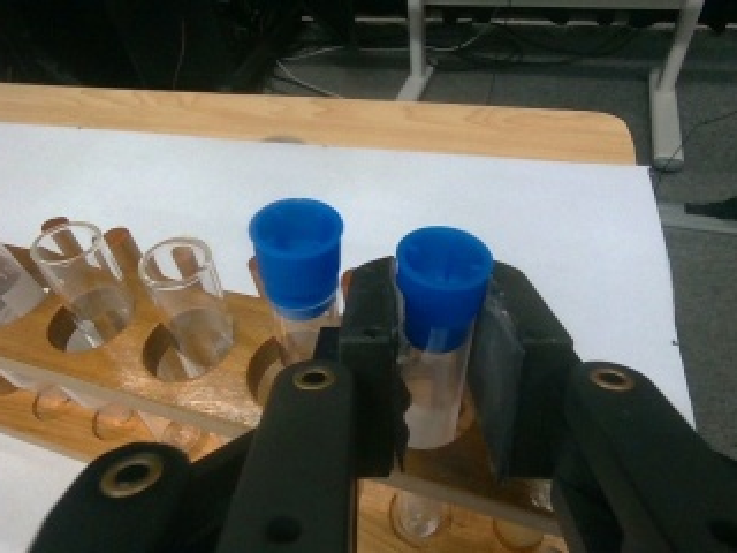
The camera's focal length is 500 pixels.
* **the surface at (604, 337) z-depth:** 8.3 in.
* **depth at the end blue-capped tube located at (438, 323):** 3.3 in.
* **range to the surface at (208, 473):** 2.5 in.
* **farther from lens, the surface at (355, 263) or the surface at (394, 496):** The surface at (355, 263).
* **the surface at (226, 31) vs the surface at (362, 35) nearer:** The surface at (226, 31).
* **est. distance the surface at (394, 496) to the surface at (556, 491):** 3.8 in.
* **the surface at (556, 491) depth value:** 2.9 in.
